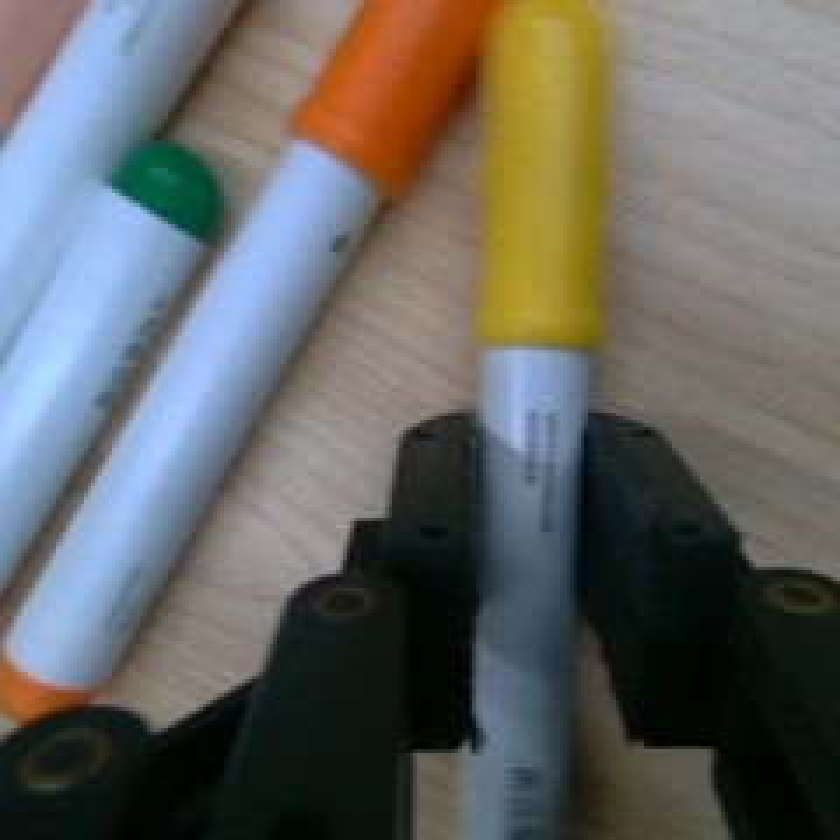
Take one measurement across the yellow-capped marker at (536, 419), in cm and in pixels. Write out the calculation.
Physical size ≈ 1.1 cm
Opposite edges: (481, 418), (583, 421)
Size in the image = √((583 - 481)² + (421 - 418)²) = 102 px
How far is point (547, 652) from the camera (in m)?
0.085
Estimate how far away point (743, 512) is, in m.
0.110
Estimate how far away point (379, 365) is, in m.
0.112
